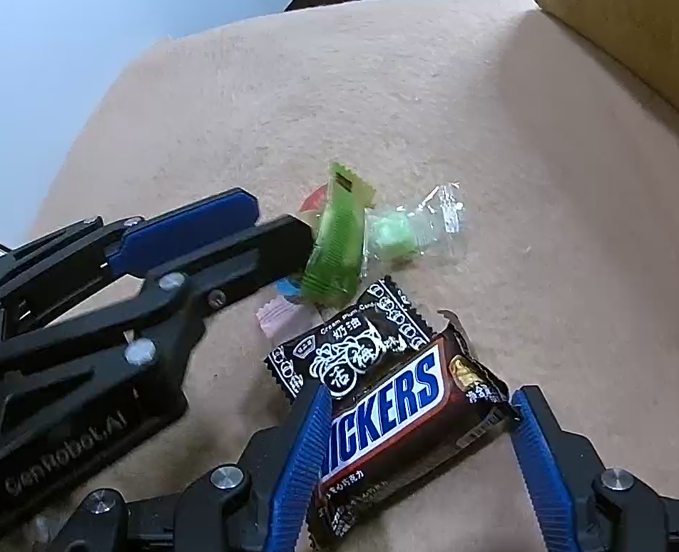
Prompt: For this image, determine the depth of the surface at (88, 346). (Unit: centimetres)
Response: Around 9.3 cm.

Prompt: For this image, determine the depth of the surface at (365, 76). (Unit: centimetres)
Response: Around 19.4 cm.

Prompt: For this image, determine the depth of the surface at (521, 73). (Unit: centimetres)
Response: Around 15.8 cm.

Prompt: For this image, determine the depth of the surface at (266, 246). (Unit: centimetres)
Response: Around 12.8 cm.

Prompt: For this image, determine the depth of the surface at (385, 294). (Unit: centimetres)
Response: Around 14.2 cm.

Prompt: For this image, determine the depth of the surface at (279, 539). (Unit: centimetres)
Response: Around 6.8 cm.

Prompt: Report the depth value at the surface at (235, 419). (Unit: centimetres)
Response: Around 15.4 cm.

